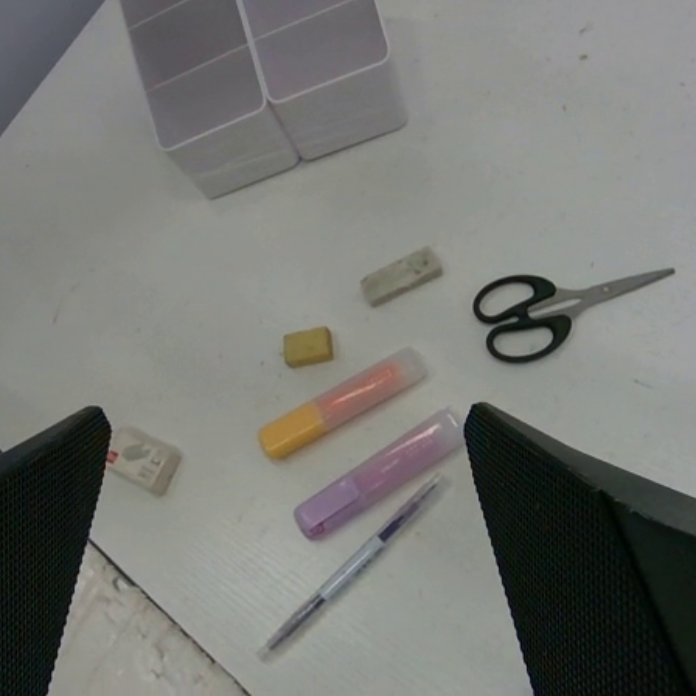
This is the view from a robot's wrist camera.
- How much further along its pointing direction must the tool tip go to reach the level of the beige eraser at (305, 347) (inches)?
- Approximately 7.1 inches
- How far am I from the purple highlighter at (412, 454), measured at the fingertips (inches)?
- Approximately 9.3 inches
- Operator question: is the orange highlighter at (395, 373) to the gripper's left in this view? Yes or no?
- No
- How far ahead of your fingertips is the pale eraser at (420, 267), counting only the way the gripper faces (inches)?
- Approximately 8.6 inches
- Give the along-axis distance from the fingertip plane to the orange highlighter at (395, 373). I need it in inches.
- Approximately 5.9 inches
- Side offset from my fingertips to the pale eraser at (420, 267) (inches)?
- Right: 3.5 inches
